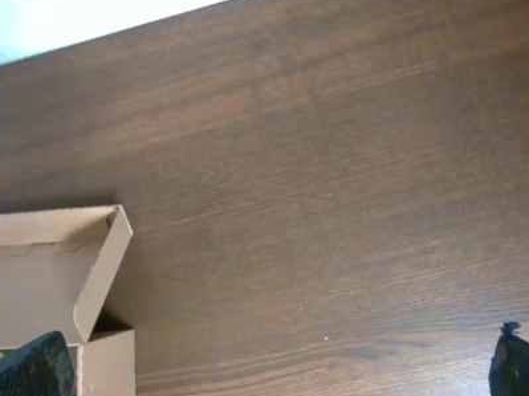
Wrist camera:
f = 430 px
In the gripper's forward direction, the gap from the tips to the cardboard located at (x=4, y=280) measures 27 centimetres.
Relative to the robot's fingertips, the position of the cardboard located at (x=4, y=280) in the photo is higher.
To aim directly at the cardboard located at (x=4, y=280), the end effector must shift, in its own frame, down.
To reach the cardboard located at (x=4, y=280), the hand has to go left.
